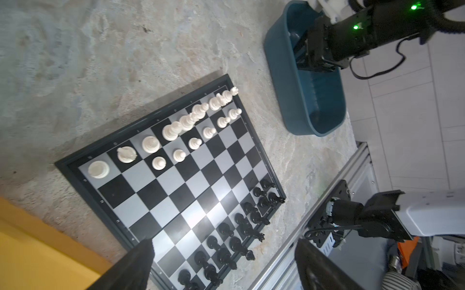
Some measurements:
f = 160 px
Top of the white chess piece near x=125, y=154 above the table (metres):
0.044
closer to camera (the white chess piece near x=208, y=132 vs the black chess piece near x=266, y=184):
white chess piece
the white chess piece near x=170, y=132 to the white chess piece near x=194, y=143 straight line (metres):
0.046
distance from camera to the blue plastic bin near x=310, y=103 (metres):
0.427
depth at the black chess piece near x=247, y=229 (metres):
0.268
